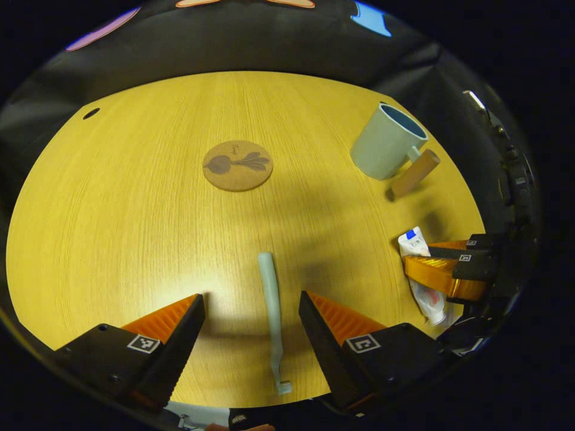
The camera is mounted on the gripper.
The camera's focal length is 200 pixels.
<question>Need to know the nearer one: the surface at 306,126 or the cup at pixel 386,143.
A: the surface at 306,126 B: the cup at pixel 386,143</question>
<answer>B</answer>
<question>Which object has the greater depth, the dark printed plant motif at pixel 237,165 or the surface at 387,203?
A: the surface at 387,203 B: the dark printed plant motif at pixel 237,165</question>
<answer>A</answer>
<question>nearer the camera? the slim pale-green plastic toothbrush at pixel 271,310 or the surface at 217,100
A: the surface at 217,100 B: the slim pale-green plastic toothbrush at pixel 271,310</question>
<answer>B</answer>
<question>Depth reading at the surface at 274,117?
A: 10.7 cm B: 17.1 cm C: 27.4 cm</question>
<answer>C</answer>
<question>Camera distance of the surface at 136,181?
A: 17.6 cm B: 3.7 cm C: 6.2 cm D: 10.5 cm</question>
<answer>A</answer>
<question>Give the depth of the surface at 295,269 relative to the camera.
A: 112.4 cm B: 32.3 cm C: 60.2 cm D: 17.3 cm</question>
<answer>D</answer>
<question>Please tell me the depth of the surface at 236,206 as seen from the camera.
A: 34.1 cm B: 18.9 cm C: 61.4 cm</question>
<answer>B</answer>
